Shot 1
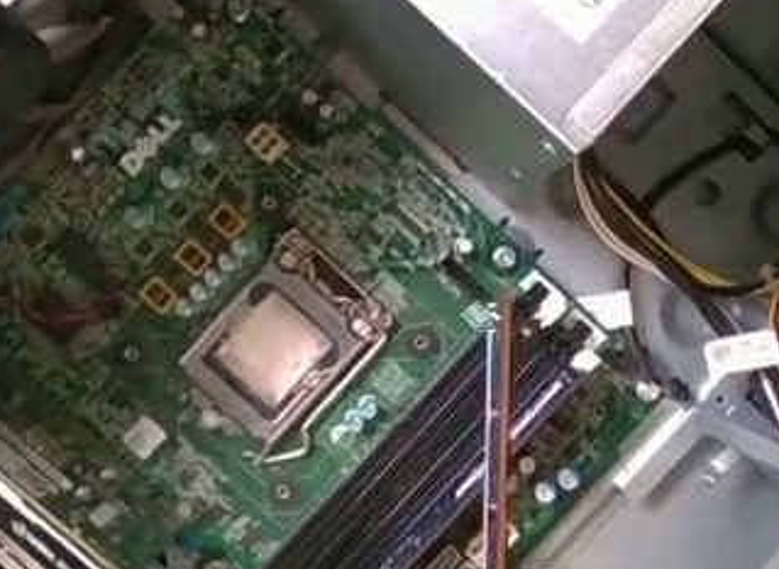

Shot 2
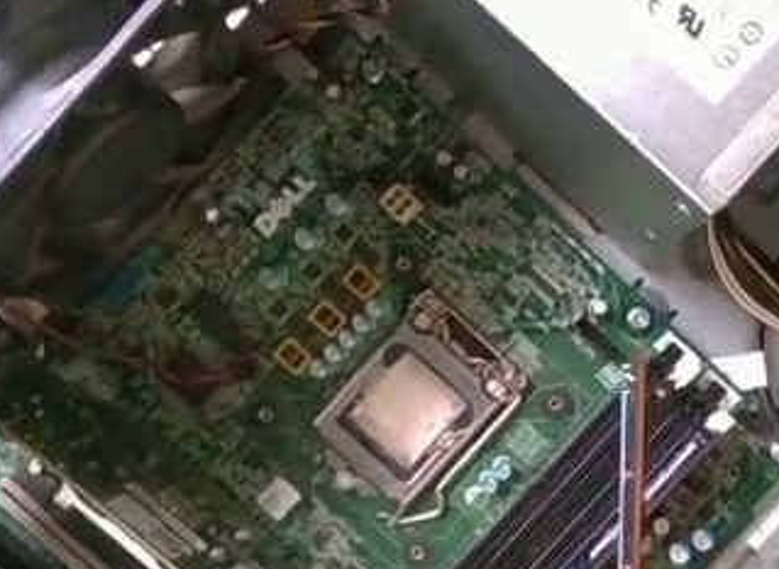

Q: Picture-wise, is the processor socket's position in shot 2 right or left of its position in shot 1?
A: Right.
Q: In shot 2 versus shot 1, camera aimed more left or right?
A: Left.
